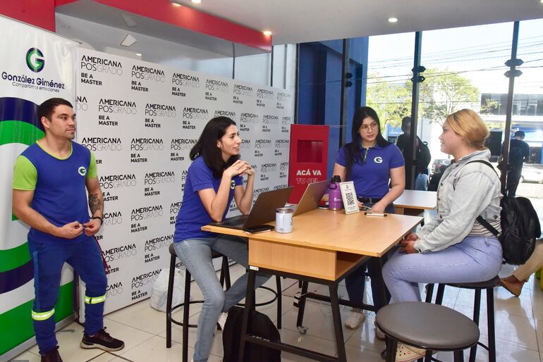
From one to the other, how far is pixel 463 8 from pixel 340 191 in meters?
2.44

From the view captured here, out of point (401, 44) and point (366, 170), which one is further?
point (401, 44)

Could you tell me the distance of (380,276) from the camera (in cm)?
248

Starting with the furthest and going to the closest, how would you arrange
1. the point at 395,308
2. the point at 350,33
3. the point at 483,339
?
the point at 350,33
the point at 483,339
the point at 395,308

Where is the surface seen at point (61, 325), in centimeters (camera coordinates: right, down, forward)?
(-149, 102, 290)

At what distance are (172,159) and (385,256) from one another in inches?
78.1

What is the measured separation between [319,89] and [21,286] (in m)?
4.98

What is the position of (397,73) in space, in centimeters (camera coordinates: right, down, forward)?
(174, -149, 566)

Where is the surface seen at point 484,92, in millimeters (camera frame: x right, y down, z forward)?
(2697, -1123, 5184)

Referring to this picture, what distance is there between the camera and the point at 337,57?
20.3ft

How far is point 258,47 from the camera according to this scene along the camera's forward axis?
470 cm

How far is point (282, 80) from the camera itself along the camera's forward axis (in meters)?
6.23

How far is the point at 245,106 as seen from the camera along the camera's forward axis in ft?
14.8

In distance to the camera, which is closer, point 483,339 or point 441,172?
point 483,339

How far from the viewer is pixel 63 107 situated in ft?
7.54

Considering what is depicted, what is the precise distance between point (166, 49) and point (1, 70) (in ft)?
7.03

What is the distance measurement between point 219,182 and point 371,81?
4194 mm

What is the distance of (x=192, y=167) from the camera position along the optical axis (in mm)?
2316

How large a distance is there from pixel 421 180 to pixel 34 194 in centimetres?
478

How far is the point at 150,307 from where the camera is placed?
3322 mm

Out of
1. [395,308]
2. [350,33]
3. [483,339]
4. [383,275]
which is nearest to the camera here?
[395,308]

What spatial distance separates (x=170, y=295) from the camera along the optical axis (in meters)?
2.64

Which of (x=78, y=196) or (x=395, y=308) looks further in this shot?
(x=78, y=196)
